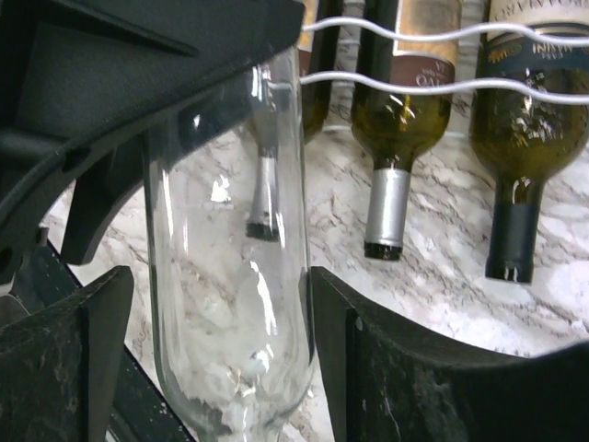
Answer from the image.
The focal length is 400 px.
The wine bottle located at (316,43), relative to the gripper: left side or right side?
The answer is right.
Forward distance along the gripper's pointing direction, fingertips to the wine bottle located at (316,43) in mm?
220 mm.
